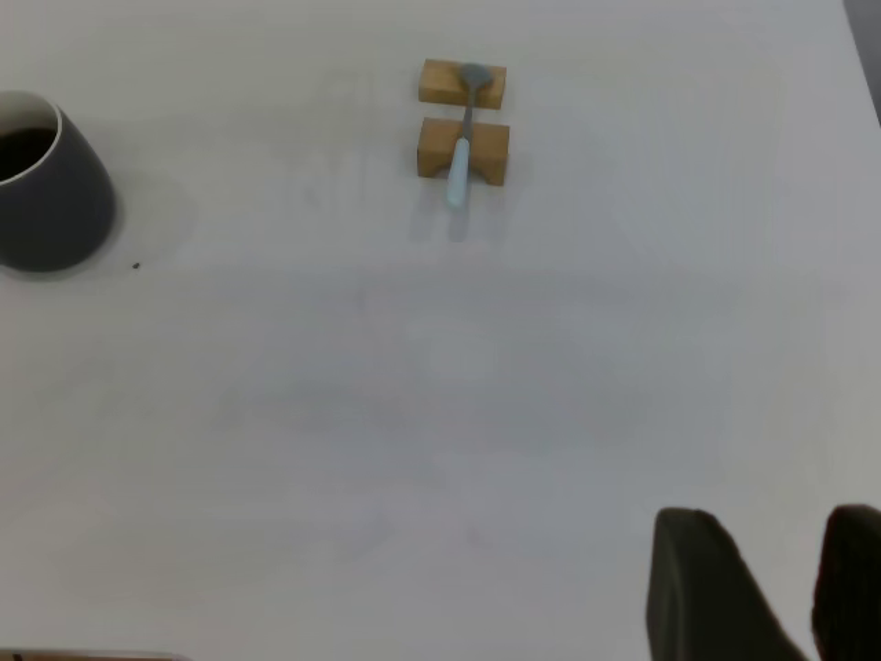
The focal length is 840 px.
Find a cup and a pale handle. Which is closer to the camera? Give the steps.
Cup: at (57, 189), depth ≈ 50.8 cm
Pale handle: at (457, 182), depth ≈ 56.5 cm
Compare the depths: 50.8 < 56.5
Closer: cup
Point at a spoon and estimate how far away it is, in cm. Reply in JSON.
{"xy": [475, 76], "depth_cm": 62.3}
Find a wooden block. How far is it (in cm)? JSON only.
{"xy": [442, 86], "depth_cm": 62.0}
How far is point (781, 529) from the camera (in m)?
0.473
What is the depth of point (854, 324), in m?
0.537
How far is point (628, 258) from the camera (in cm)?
56.0
